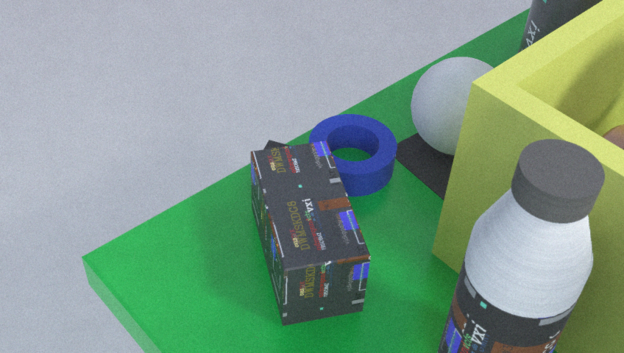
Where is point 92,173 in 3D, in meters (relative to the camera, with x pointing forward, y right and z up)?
(1.299, -0.368, 0.004)

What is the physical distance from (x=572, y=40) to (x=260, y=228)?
0.185 m

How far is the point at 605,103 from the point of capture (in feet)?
1.480

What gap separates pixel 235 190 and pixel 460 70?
0.489 ft

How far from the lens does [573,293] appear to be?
29.4cm

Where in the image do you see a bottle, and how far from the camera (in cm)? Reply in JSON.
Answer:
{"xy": [527, 255], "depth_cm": 28.4}

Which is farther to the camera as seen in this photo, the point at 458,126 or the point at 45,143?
the point at 45,143

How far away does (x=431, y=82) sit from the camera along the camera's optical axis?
0.455m

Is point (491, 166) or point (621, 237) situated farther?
point (491, 166)

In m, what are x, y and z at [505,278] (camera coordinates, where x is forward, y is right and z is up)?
(0.291, 0.073, -0.038)

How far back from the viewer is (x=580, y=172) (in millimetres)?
273

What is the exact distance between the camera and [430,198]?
1.512 ft

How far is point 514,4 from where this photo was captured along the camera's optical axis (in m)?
1.720

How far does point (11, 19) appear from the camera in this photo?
1.601 metres

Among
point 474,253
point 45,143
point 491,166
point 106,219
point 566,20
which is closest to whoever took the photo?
point 474,253

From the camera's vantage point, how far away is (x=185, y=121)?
4.595ft

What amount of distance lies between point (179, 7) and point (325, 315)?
53.70 inches

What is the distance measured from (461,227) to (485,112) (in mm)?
75
